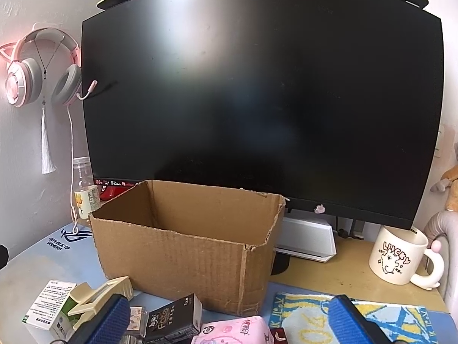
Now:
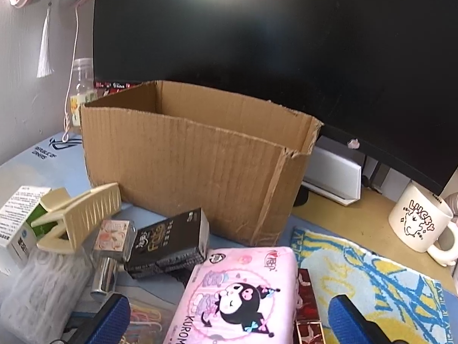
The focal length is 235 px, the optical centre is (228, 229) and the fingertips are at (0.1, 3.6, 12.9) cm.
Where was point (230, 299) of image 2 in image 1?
out of view
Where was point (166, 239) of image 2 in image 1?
[170, 319]
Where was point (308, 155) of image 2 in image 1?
[264, 245]
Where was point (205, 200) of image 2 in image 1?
[197, 286]
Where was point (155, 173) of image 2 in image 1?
[156, 269]
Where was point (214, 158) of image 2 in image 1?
[197, 258]
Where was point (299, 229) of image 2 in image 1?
[280, 294]
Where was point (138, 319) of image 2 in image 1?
out of view
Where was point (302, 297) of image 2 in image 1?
out of view
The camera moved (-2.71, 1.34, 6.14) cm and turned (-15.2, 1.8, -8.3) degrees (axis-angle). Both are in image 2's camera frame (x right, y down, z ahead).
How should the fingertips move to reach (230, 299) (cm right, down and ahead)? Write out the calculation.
Same point in image 1: out of view, so can't triangulate
Depth ≈ 12.6 cm
Right of the camera = (x - centre x) × depth / focal length = (230 - 228) × 12.6 / 235 = 0.1 cm
Down from the camera = (y - centre y) × depth / focal length = (299 - 229) × 12.6 / 235 = 3.8 cm
Offset = (right, down, depth) - fingertips = (0.1, 3.8, 12.6) - (0.1, 3.6, 12.9) = (0.0, 0.2, -0.3) cm
Between the fingers? yes
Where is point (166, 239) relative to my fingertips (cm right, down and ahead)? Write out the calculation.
Same point in image 1: (170, 319)
Lens distortion: small
Corrected for the turn = (170, 319) rotated by (15.2, -1.8, 8.3) degrees = (158, 244)
Shift in x = 158 - 166 = -8 px, too small to triangulate
Depth ≈ 16.6 cm
Right of the camera = (x - centre x) × depth / focal length = (166 - 228) × 16.6 / 235 = -4.4 cm
Down from the camera = (y - centre y) × depth / focal length = (239 - 229) × 16.6 / 235 = 0.7 cm
Offset = (right, down, depth) - fingertips = (-4.4, 0.7, 16.6) - (0.1, 3.6, 12.9) = (-4.5, -2.9, 3.7) cm
Between the fingers? no
